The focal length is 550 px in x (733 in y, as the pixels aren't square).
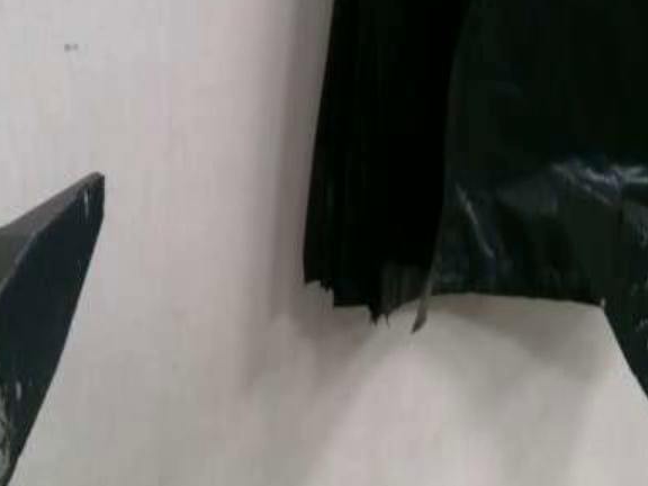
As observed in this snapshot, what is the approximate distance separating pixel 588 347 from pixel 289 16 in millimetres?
330

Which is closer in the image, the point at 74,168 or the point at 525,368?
the point at 74,168

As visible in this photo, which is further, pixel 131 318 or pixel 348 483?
pixel 348 483

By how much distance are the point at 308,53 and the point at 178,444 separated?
0.23 m

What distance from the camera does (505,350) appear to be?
463 millimetres

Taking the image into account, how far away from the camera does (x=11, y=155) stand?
1.053ft

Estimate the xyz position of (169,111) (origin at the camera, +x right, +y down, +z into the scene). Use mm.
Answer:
(-98, -62, 339)

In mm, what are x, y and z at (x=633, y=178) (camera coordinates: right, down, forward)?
(205, -33, 378)

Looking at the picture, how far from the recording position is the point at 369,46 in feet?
1.00

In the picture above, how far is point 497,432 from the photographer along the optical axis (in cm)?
48.4

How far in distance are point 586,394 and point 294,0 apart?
1.179 ft

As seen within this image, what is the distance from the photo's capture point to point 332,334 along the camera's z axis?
1.362 ft

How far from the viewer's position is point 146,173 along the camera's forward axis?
13.62 inches

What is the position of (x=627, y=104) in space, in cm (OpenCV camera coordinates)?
(19.4, -6.8, 36.3)

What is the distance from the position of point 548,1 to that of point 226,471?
331 mm

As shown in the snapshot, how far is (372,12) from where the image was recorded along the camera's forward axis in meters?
0.30

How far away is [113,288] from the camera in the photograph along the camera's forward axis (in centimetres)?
36.1

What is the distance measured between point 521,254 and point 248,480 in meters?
0.24

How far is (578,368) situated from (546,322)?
0.169ft

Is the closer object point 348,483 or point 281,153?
point 281,153

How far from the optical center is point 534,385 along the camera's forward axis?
0.48 meters
